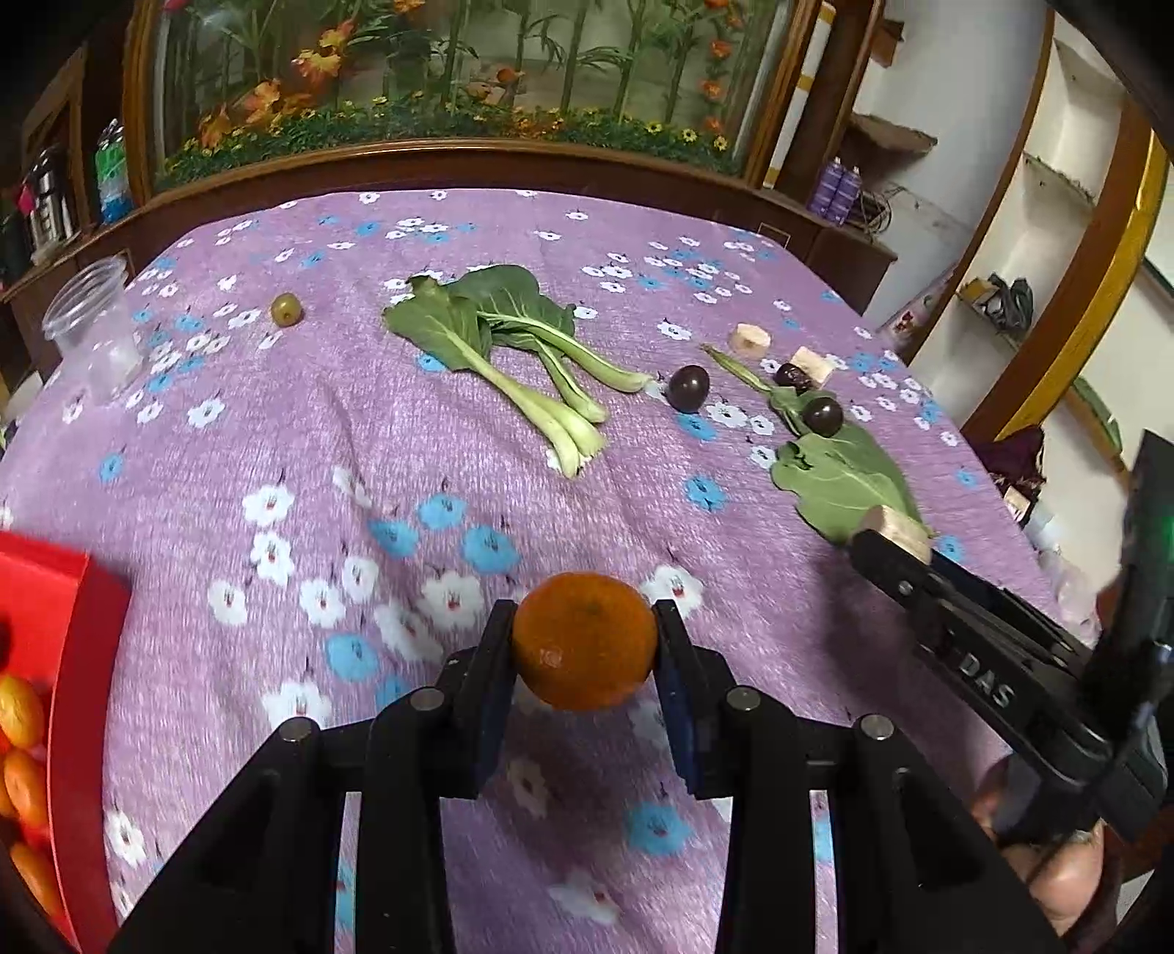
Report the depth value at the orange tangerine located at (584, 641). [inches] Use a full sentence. The orange tangerine located at (584, 641) lies at roughly 3.8in from the camera.
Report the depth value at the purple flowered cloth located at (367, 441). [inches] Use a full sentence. The purple flowered cloth located at (367, 441) lies at roughly 7.8in from the camera.
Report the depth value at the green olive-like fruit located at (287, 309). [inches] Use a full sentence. The green olive-like fruit located at (287, 309) lies at roughly 9.3in from the camera.
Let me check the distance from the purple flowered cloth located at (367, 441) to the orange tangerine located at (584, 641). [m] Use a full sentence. Between the purple flowered cloth located at (367, 441) and the orange tangerine located at (584, 641), the distance is 0.157m.
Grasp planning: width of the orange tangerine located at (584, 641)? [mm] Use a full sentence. The orange tangerine located at (584, 641) measures 34mm across.
